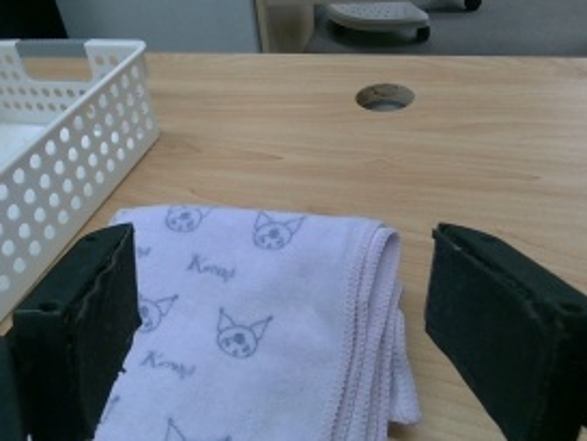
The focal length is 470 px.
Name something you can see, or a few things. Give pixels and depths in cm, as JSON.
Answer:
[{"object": "basket", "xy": [5, 205], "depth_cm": 24.9}, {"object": "towel", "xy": [250, 248], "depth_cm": 24.5}]

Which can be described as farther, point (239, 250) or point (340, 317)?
point (239, 250)

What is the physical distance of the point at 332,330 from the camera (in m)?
0.212

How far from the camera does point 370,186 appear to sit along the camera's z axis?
33.2cm

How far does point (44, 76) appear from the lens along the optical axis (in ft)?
1.512

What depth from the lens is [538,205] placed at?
0.305 m

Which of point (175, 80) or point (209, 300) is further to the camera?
point (175, 80)

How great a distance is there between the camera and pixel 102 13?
1490mm

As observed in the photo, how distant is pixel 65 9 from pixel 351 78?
4.767 ft

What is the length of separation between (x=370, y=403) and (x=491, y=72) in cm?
34.6

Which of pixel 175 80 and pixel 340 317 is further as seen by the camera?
pixel 175 80

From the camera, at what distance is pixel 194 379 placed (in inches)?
8.02

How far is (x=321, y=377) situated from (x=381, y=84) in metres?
0.311

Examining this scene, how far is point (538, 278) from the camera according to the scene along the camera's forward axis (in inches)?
3.04

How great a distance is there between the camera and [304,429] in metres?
0.189

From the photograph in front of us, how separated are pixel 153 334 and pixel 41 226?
0.120 m

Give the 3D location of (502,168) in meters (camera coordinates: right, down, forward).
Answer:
(0.141, -0.035, 0.335)

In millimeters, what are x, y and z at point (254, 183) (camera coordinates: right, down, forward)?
(-29, -27, 344)
